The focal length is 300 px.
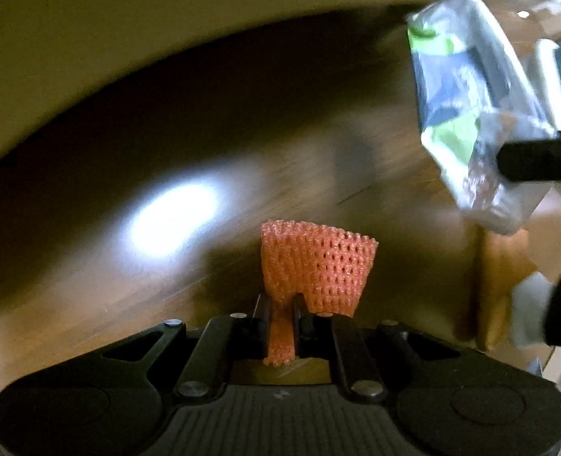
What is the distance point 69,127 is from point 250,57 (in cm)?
20.5

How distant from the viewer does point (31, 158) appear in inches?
8.73

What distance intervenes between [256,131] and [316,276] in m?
0.180

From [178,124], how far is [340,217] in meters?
0.194

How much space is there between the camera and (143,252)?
10.38 inches

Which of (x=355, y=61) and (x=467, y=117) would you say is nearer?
(x=467, y=117)

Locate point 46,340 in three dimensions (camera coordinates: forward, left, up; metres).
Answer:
(0.232, 0.255, -0.121)

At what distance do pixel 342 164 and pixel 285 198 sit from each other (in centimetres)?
7.6

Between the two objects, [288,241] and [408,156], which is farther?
[408,156]

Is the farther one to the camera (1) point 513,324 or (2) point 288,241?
(1) point 513,324

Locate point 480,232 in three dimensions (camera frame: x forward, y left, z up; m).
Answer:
(0.384, -0.308, -0.007)

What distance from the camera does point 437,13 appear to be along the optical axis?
121mm

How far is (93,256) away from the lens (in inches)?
9.80

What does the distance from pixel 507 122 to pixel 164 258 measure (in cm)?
28.7

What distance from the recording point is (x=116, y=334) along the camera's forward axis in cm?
25.7

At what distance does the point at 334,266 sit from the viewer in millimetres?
169

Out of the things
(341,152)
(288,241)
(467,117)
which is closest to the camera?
(467,117)

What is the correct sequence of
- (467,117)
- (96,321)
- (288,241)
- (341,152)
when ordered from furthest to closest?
(341,152) → (96,321) → (288,241) → (467,117)

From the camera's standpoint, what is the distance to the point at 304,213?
0.307 m

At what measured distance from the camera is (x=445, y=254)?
37.1 cm

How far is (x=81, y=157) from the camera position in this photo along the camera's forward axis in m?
0.240

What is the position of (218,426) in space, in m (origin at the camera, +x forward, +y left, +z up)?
(0.046, 0.012, -0.037)

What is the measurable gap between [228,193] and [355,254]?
0.508 feet
